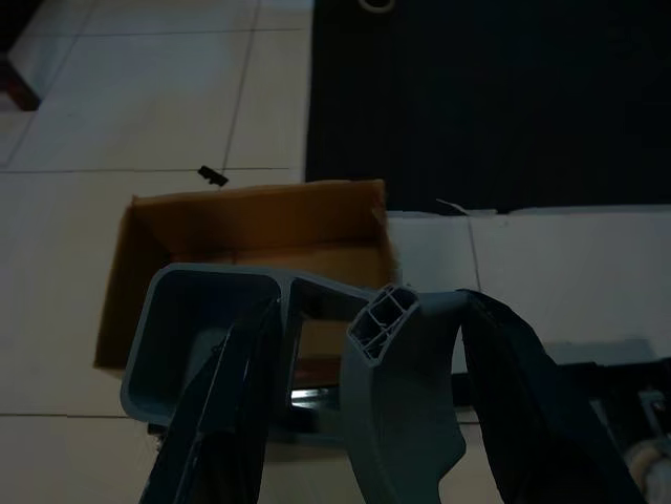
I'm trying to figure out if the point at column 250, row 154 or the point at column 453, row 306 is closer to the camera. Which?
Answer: point at column 453, row 306
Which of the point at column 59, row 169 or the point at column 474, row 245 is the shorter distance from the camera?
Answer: point at column 474, row 245
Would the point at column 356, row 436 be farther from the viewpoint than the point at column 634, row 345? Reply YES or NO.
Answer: NO
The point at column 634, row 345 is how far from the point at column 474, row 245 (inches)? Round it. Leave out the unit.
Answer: 12
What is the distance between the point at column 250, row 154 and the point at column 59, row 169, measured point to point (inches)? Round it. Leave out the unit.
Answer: 18
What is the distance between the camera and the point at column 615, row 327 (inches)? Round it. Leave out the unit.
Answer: 29
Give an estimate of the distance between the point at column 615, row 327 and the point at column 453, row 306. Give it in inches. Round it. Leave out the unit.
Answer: 32
